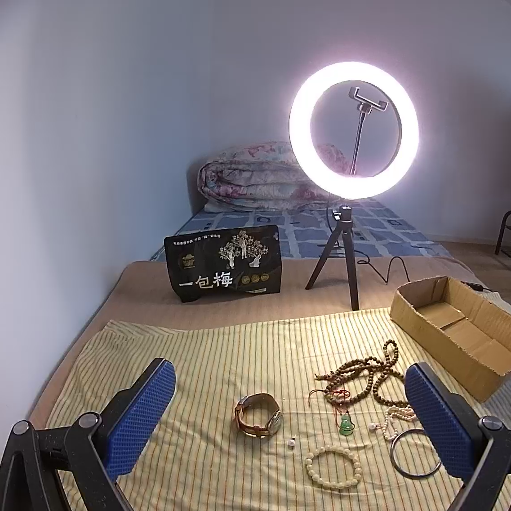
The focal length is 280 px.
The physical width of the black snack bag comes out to 12.3 centimetres.
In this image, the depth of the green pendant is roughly 30.8 centimetres.
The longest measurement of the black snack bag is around 23.5 centimetres.
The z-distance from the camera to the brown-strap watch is 33.5 centimetres.
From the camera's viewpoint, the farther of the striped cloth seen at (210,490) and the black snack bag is the black snack bag.
